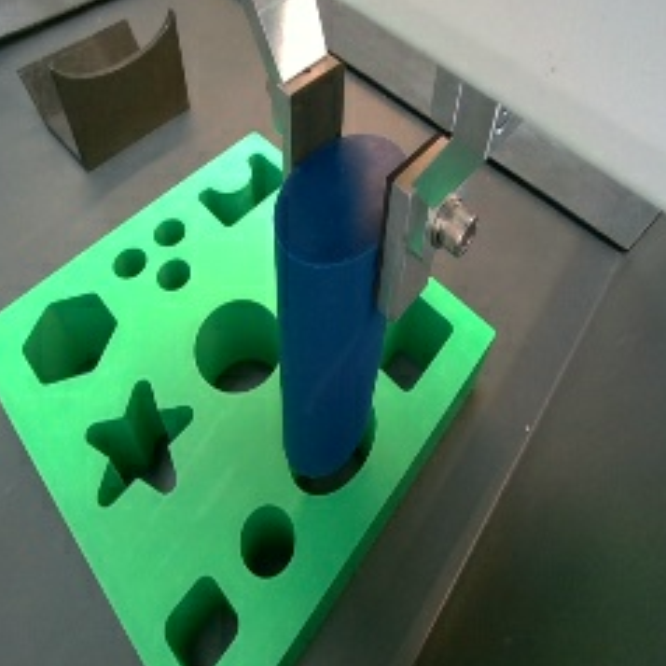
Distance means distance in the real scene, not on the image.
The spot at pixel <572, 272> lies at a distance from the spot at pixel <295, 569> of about 30.5 centimeters.
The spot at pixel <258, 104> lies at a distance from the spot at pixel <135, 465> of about 32.5 centimeters.
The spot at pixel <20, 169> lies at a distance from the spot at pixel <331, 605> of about 40.7 centimeters.
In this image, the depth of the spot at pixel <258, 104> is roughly 47.1 centimeters.
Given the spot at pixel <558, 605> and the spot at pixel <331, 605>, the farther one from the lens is the spot at pixel <331, 605>.
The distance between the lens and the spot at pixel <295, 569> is 20.5 centimeters.
